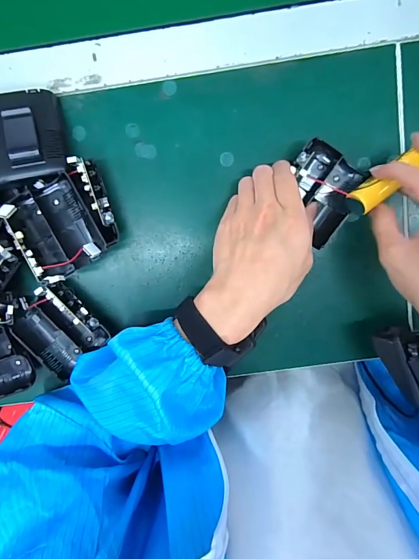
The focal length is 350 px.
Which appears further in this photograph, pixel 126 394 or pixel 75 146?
pixel 75 146

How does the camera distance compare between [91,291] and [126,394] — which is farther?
[91,291]

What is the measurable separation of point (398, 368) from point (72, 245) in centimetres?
30.3

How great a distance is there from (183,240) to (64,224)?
113mm

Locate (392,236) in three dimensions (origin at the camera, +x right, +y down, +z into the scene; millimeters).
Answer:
(146, -34, 287)

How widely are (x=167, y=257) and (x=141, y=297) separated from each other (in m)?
0.050

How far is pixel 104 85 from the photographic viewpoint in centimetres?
32.0

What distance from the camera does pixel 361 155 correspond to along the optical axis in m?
0.341

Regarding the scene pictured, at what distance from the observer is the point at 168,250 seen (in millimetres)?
348

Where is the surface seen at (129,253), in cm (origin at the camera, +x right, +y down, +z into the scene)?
(-8.2, -2.7, 34.7)

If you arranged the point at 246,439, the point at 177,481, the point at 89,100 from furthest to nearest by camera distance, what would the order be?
the point at 89,100
the point at 246,439
the point at 177,481

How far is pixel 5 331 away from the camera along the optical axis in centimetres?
32.6

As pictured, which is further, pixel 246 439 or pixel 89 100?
pixel 89 100

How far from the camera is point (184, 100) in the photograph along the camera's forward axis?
1.071ft

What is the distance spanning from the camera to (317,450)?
0.277 meters

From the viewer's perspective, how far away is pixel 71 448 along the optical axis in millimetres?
280

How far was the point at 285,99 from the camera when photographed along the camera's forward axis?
1.102ft

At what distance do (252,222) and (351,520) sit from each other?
0.711 feet

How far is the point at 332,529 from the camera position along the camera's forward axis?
0.714 ft

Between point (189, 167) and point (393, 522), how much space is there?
0.315 m

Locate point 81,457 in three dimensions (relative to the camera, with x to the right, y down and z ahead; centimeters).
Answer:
(-10.7, 14.7, 28.1)

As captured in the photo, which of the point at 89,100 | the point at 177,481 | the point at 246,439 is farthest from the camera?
the point at 89,100

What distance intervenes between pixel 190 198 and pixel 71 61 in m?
0.164
